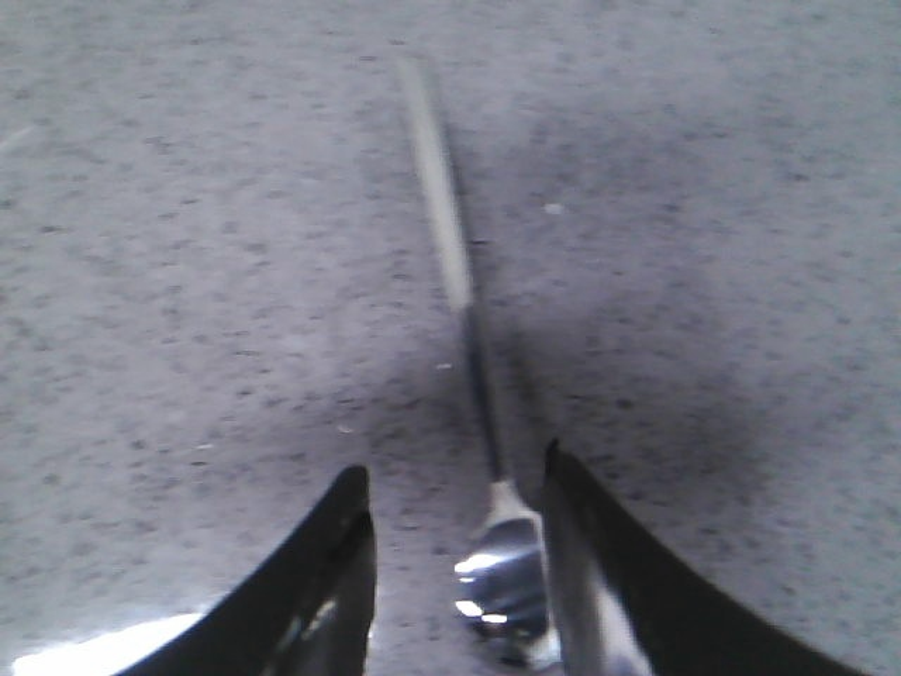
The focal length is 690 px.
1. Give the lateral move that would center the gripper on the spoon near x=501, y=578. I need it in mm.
right 12 mm
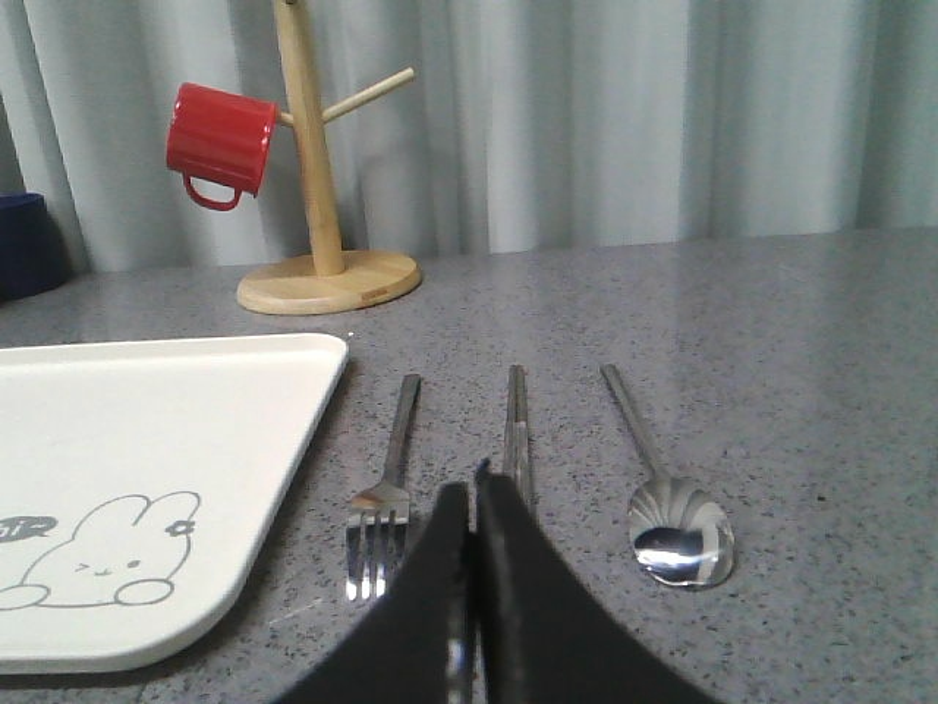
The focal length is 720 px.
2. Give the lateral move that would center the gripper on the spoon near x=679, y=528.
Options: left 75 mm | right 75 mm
right 75 mm
